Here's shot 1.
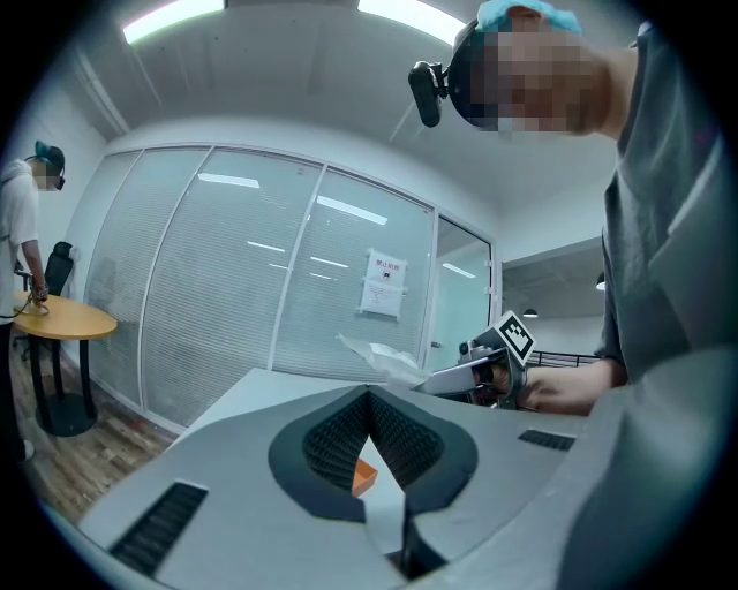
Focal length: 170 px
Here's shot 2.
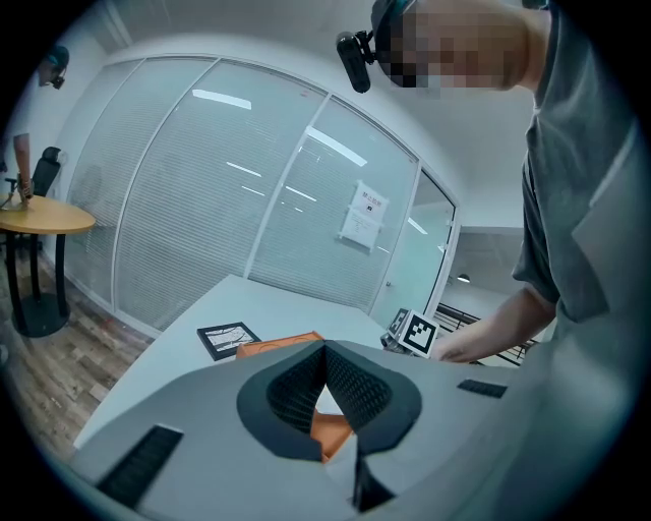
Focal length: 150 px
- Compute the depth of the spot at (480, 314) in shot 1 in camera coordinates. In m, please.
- 1.70m
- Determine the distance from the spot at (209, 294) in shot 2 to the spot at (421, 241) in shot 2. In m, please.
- 1.85m
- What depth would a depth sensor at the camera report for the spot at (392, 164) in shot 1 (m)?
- 1.46m
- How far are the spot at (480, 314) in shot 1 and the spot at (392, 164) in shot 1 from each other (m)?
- 1.79m
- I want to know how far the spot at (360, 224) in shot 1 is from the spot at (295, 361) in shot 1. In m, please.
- 1.10m
